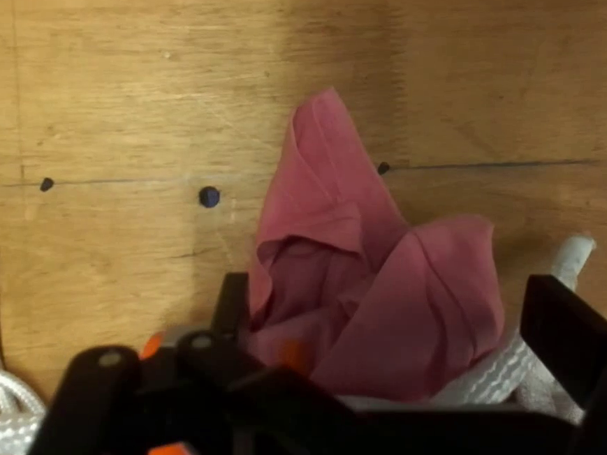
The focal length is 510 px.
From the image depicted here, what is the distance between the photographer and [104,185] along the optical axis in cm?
22.0

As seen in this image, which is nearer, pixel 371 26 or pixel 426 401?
pixel 426 401

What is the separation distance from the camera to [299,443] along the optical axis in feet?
0.262

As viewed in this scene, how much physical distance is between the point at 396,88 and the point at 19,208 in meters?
0.172

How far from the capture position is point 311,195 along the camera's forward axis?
20.5cm

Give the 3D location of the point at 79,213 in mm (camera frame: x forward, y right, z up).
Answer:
(219, -97, 6)

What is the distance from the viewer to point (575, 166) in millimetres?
231

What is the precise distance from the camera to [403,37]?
22.5cm

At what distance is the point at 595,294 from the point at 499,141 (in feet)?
0.265

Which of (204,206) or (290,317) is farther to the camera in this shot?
(204,206)

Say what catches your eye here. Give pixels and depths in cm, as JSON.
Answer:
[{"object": "dusky pink cloth", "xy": [393, 331], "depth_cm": 17.4}]

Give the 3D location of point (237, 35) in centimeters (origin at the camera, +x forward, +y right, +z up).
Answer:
(22.2, -2.9, 8.4)

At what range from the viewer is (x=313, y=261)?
0.203 meters

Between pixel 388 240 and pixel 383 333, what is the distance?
0.050 metres

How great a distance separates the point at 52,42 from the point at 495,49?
0.633ft

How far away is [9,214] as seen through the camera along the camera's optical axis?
21.8 centimetres

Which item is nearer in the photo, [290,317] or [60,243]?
[290,317]

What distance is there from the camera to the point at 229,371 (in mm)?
103
